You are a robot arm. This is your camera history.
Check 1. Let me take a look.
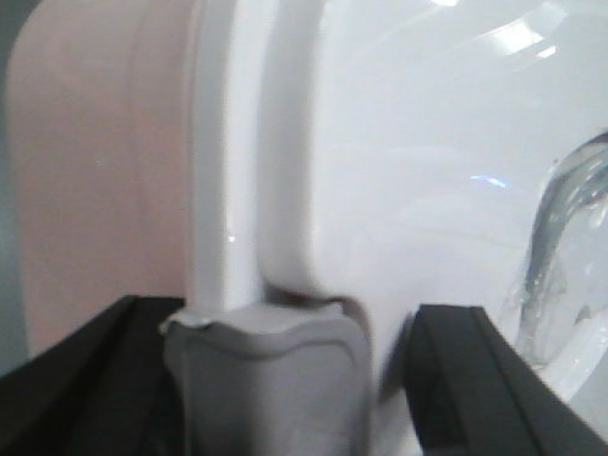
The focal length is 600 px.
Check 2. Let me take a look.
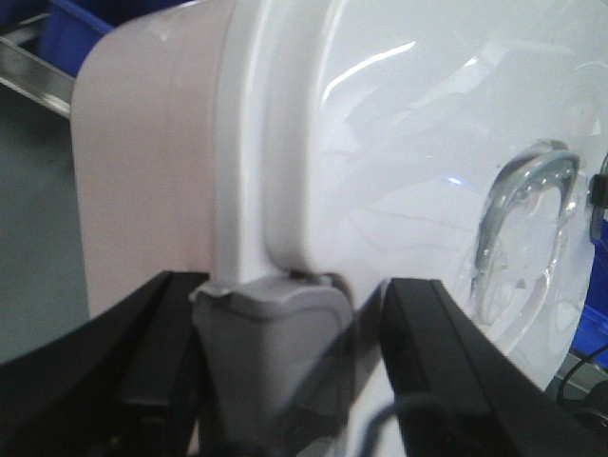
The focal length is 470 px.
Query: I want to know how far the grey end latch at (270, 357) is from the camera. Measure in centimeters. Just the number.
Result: 9
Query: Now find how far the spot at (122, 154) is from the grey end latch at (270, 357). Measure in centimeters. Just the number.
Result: 7
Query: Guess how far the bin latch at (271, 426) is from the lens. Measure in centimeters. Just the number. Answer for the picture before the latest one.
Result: 9
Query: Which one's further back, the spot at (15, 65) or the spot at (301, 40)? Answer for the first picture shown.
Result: spot at (15, 65)
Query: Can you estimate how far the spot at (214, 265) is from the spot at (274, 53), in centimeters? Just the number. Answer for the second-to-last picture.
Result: 3
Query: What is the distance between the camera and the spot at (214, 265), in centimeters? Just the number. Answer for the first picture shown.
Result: 9
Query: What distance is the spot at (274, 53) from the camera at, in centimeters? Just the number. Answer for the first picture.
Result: 8
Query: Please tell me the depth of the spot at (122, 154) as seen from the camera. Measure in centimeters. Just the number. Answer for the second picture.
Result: 12
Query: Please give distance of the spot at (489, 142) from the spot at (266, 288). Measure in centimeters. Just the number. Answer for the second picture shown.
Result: 9
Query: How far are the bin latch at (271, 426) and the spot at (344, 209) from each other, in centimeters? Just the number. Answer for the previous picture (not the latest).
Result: 3
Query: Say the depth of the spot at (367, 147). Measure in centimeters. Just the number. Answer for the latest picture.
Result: 10
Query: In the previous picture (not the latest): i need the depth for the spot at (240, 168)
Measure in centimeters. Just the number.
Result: 9
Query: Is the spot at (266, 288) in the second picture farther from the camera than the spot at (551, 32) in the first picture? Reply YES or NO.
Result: NO
